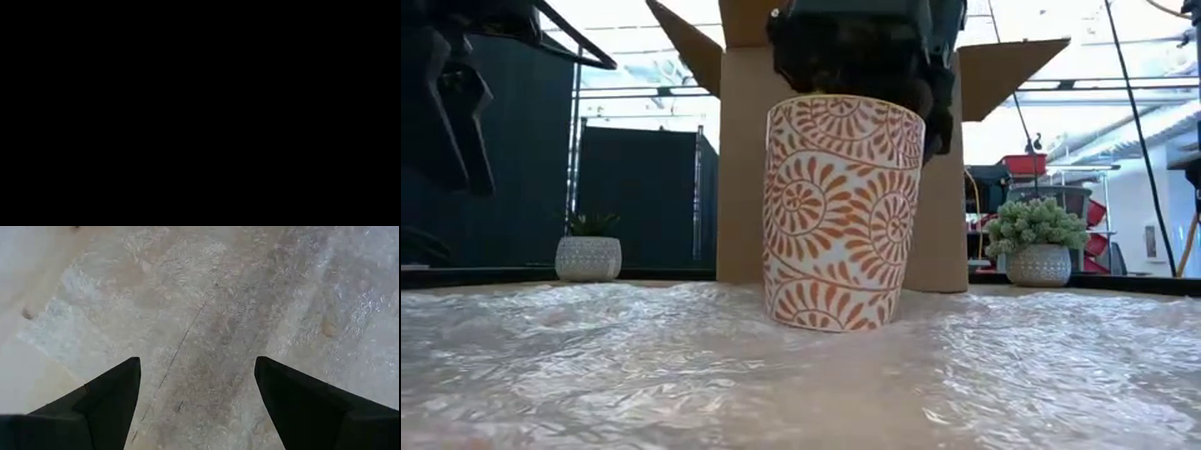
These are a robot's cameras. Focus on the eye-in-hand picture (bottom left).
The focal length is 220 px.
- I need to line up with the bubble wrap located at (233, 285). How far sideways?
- Maybe 3.6 cm right.
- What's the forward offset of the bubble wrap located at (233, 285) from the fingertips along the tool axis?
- 9.8 cm or so.
